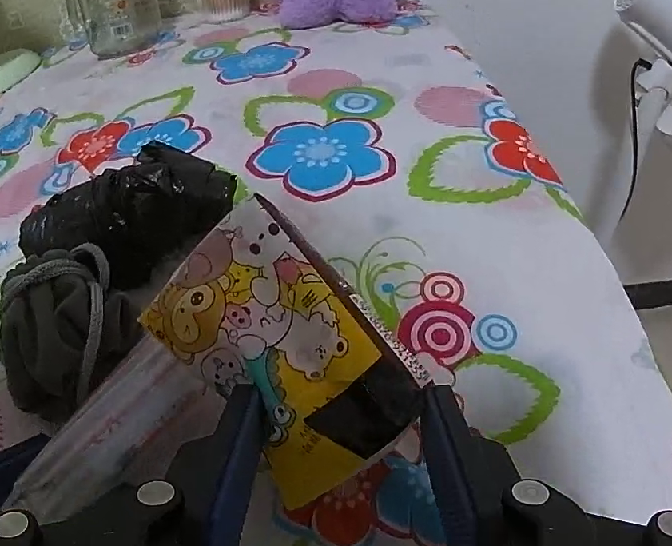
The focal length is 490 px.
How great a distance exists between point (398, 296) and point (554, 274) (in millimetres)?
68

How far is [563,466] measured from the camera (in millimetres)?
134

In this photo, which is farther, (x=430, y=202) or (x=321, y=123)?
(x=321, y=123)

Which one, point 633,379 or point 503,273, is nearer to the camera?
point 633,379

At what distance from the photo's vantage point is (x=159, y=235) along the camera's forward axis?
193 mm

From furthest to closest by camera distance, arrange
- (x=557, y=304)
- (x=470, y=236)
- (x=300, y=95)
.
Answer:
(x=300, y=95), (x=470, y=236), (x=557, y=304)

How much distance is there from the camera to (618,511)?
0.395ft

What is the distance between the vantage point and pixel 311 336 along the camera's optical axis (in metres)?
0.12

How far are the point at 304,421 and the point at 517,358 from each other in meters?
0.09

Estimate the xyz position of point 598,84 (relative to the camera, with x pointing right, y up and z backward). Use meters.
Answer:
(0.411, 0.296, -0.652)

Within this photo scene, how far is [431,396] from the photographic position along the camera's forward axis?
114mm

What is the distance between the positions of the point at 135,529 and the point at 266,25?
1.667 ft

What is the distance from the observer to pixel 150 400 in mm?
139

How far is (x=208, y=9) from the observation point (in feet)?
1.65

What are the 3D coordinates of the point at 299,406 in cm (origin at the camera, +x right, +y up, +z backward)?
(-0.9, -3.4, -12.3)

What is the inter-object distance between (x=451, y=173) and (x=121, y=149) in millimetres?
212

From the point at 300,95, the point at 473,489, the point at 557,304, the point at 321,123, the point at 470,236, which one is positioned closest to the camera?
the point at 473,489

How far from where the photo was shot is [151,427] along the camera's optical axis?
0.454 feet

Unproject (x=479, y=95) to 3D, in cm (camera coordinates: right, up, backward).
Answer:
(10.0, 12.4, -31.8)

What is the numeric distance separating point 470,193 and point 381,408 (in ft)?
0.49

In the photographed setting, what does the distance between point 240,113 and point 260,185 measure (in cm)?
9.2

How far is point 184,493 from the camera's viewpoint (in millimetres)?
79

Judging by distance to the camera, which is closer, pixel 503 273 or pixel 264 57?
pixel 503 273
